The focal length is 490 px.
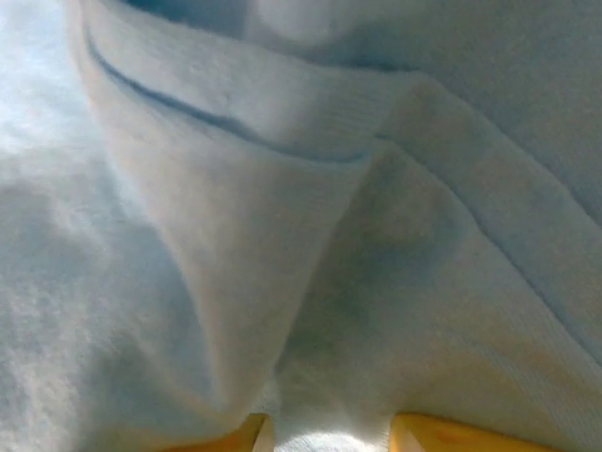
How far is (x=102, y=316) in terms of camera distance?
0.101m

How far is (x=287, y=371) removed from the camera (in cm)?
9.7

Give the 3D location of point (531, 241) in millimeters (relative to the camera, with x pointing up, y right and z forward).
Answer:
(-2, 33, 68)

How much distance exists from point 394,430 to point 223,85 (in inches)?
2.62

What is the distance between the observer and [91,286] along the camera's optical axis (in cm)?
10.3

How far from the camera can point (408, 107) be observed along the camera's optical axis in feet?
0.231

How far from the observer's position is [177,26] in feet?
0.268

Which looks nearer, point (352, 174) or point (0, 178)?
point (352, 174)

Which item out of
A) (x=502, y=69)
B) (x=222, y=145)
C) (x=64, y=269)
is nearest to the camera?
(x=502, y=69)

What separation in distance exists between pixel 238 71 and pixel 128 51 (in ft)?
0.071

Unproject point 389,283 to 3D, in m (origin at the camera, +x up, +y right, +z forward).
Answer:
(-0.010, 0.015, 0.083)

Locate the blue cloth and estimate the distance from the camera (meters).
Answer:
[492,110], 0.065 meters

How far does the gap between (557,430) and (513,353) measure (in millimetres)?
14

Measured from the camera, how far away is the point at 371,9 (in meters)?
0.067

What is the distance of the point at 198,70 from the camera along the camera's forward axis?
82 mm

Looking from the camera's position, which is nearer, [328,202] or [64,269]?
[328,202]

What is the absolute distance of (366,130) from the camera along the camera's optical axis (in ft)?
0.243

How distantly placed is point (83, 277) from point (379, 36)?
76mm
